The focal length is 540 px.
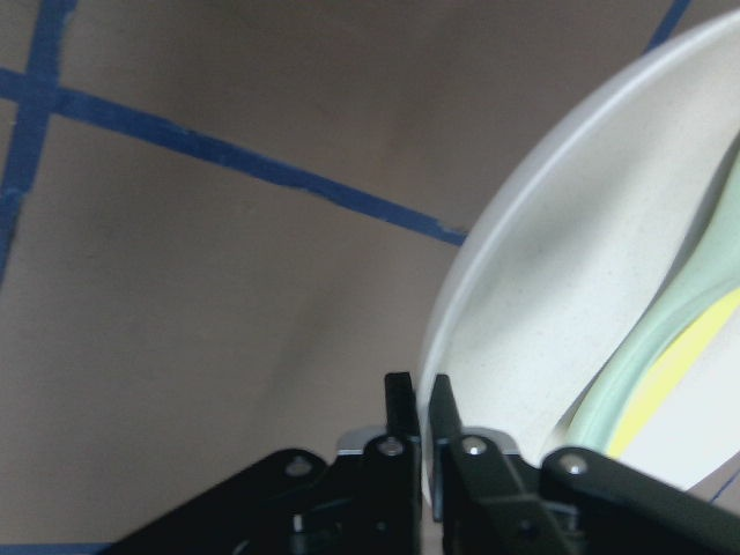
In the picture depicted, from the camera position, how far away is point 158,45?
0.623ft

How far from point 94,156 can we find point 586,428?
0.701ft

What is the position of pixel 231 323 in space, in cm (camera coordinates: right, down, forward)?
(-7.1, 2.3, 25.8)

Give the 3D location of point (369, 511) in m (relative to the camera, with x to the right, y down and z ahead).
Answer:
(-0.002, 0.038, 0.086)

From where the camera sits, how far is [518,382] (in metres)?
0.188

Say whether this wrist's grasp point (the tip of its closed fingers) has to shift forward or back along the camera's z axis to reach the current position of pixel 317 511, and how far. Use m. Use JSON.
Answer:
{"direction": "back", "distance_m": 0.056}

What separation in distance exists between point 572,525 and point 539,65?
0.689 ft

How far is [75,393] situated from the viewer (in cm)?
24.6

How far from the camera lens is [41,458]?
10.10 inches

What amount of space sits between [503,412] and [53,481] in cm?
22.5

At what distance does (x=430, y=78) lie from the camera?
233 mm

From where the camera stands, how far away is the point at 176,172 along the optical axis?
0.702 feet

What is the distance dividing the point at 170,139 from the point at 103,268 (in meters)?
0.062

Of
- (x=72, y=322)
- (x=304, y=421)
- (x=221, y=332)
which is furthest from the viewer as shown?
(x=304, y=421)

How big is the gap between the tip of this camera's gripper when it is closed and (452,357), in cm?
1.9

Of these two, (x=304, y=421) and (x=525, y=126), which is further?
(x=304, y=421)

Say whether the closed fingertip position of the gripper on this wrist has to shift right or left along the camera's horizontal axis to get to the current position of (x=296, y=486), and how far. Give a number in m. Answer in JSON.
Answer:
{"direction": "left", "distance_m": 0.027}

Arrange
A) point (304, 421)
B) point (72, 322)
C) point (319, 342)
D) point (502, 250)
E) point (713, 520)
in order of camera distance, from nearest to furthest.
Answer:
point (713, 520), point (502, 250), point (72, 322), point (319, 342), point (304, 421)

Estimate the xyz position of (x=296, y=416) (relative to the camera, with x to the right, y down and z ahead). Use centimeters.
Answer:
(-4.7, 8.0, 30.5)

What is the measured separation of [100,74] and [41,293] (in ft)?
0.301

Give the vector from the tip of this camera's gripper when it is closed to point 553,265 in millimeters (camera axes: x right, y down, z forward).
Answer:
(42, -42, 7)

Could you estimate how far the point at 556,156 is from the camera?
0.134 m

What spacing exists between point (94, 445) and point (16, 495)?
45 mm

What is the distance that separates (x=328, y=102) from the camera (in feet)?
0.729

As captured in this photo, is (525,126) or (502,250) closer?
(502,250)

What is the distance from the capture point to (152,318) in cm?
24.2

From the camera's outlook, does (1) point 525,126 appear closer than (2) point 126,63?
No
